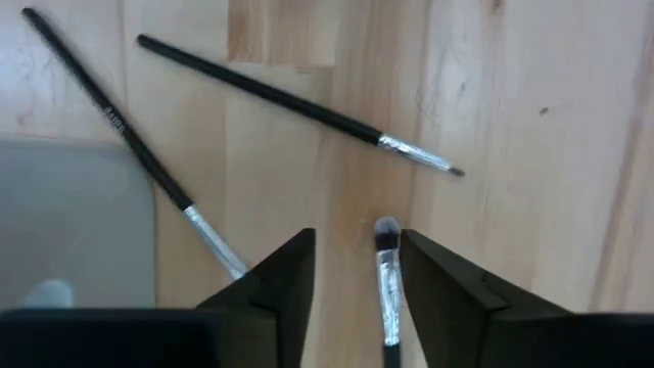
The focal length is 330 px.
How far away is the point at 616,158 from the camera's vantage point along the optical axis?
0.413 ft

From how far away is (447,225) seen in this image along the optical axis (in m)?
0.136

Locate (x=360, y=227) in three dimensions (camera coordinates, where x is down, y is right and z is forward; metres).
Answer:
(0.017, 0.014, 0.139)

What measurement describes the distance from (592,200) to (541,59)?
0.058 m

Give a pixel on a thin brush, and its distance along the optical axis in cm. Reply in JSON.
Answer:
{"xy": [386, 276], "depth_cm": 14.1}

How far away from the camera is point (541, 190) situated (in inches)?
5.13

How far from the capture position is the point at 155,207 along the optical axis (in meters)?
0.146

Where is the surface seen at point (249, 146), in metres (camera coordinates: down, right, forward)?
(-0.017, -0.032, 0.138)

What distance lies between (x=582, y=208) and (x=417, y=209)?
0.064 meters

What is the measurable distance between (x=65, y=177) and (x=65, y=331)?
14.3cm

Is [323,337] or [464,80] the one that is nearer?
[464,80]

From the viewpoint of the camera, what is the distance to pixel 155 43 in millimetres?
133

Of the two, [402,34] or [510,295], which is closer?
[510,295]

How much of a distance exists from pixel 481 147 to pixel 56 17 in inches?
7.17

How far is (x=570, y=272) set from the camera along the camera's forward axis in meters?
0.134

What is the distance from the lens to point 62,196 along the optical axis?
14.8 centimetres

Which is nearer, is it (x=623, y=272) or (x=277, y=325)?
(x=277, y=325)

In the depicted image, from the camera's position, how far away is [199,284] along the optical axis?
0.493 ft
